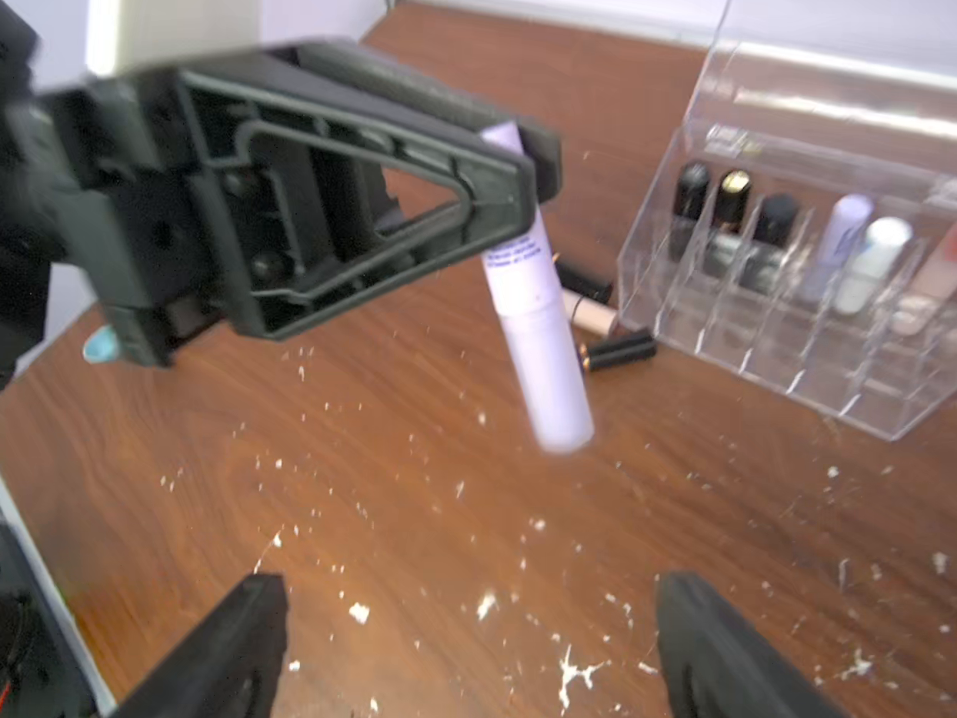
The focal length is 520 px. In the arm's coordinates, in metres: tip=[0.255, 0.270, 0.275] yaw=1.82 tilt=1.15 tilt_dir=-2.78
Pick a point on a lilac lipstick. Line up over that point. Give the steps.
Lilac lipstick: pixel (544, 336)
Going straight down, the gripper lands at: (566, 704)
Gap right in the image: about 0.022 m, ignoring height (the point only appears left of the landing spot because of the viewpoint)
Gap up in the image: about 0.062 m
Image right, in the arm's axes = (cos(yaw), sin(yaw)) = (cos(1.82), sin(1.82)) = (-0.247, 0.969)
Image up, in the arm's axes = (-sin(yaw), cos(yaw)) = (-0.969, -0.247)
Move = gap right * image right + gap up * image up = 0.022 * (-0.247, 0.969) + 0.062 * (-0.969, -0.247) = (-0.066, 0.006) m
Target = tip + move = (0.255, 0.270) + (-0.066, 0.006) = (0.189, 0.276) m
Length of the move = sqrt((-0.066)^2 + 0.006^2) = 0.066 m
Lined up already (within 0.02 m)? 0.066 >= 0.02, so no
